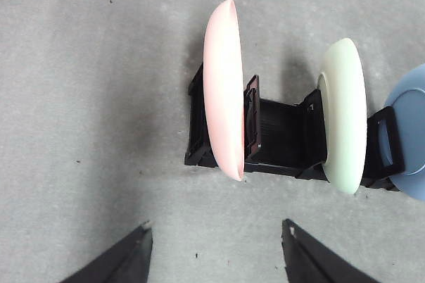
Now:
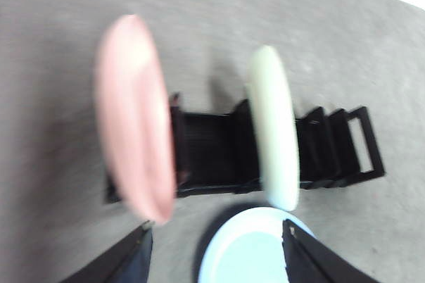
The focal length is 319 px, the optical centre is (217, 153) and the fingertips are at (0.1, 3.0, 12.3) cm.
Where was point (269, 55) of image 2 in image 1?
[349, 46]
